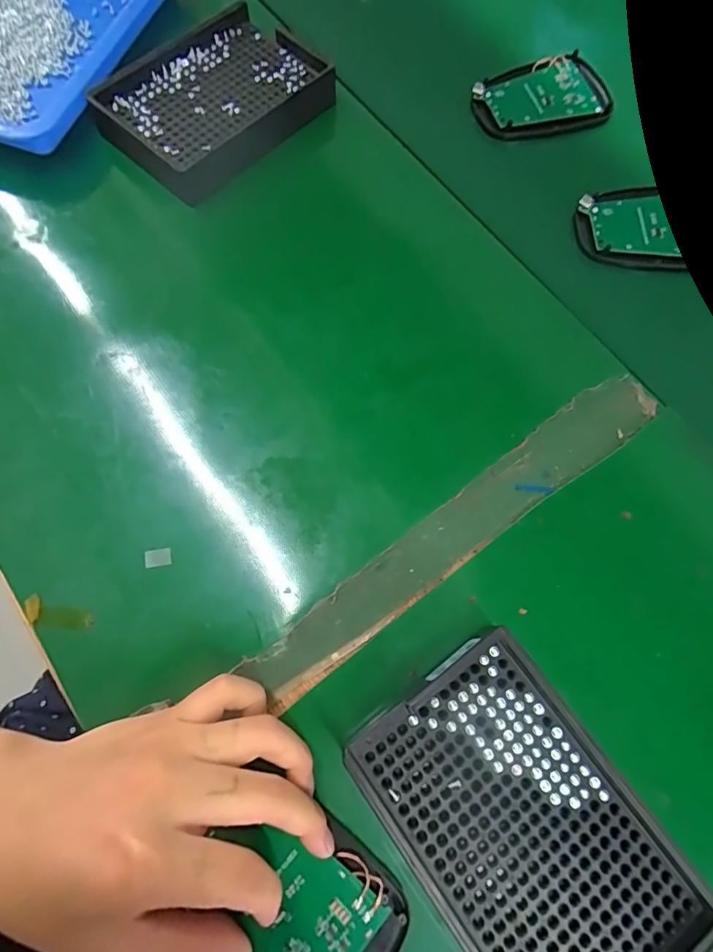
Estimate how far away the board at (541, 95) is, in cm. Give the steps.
Edge pixels: (473, 114), (605, 85)
True size ≈ 10.0 cm
Apparent size = √((605 - 473)² + (114 - 85)²) = 135 px
Focal length ≈ 480 px
Depth = focal length × true size / apparent size = 480 × 10.0 / 135 = 35.6 cm
